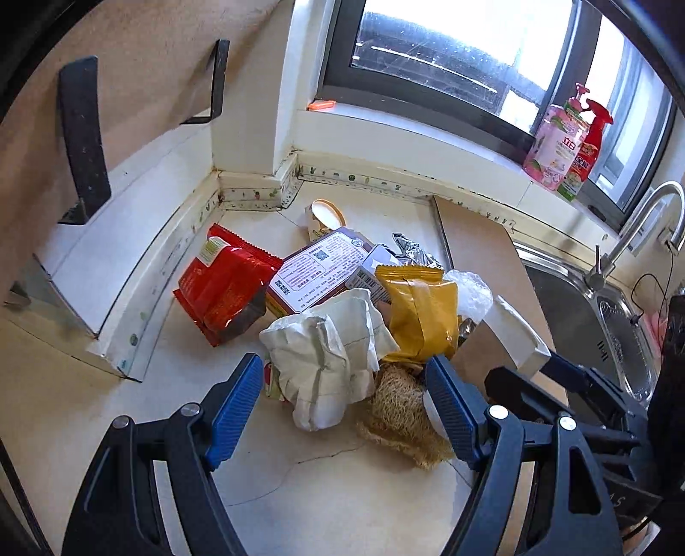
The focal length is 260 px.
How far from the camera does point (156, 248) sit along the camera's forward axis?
20.6 cm

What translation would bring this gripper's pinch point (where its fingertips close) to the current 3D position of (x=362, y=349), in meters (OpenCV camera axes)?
(0.014, 0.002, 0.028)

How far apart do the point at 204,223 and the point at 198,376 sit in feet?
0.630

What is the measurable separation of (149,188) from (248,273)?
129mm

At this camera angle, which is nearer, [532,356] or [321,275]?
[532,356]

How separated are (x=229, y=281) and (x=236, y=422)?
137 millimetres

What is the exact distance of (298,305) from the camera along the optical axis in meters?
0.215

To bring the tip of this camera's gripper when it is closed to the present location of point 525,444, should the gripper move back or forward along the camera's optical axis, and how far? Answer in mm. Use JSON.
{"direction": "back", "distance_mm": 77}

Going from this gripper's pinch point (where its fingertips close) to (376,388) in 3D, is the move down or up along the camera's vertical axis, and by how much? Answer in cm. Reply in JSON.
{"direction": "down", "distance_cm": 3.3}

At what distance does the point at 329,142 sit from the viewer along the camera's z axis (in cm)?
37.2

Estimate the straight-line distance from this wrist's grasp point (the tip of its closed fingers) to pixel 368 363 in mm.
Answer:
34

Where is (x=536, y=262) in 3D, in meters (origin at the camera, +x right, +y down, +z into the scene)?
(0.392, -0.054, 0.422)

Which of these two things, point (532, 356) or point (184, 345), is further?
point (184, 345)

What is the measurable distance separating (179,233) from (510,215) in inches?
21.83

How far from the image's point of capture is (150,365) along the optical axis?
174mm

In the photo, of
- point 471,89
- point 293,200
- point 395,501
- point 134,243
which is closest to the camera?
point 395,501

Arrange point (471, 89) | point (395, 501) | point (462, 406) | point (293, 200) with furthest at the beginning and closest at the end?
point (471, 89) → point (293, 200) → point (395, 501) → point (462, 406)

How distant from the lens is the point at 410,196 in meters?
0.425

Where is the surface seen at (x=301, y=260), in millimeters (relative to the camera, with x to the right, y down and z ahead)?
(-36, -27, 242)

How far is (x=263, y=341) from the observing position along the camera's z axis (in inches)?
6.41

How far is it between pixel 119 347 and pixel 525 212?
661mm

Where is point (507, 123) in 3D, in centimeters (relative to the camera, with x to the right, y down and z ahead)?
(38.0, -38.0, 42.5)

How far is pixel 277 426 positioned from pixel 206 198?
272 millimetres

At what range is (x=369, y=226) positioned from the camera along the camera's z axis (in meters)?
0.345

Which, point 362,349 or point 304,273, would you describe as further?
point 304,273

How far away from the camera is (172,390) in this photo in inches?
6.64

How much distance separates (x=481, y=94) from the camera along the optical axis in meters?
0.398
